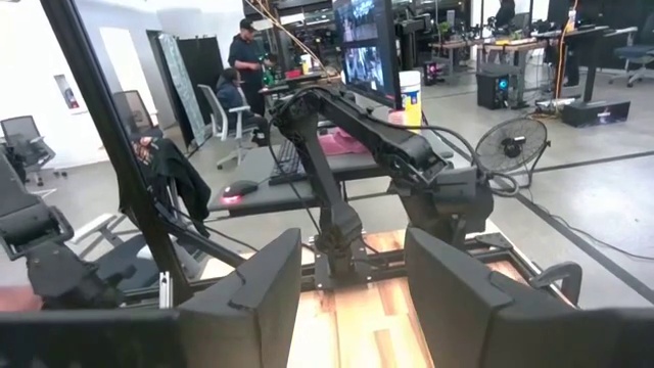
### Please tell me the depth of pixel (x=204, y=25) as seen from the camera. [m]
Pixel (x=204, y=25) appears at a camera distance of 4.992 meters.

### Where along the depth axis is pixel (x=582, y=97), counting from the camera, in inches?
The camera is separated from pixel (x=582, y=97) by 154.9 inches.

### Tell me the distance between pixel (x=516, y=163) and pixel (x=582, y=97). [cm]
Measured in 3D, the distance from pixel (x=516, y=163) to pixel (x=582, y=97) is 222.5 centimeters.

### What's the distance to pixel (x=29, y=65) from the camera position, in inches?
The depth of pixel (x=29, y=65) is 174.3 inches.

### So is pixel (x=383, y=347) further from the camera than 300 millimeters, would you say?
yep

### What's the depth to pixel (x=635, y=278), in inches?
The estimated depth of pixel (x=635, y=278) from the camera is 65.9 inches.

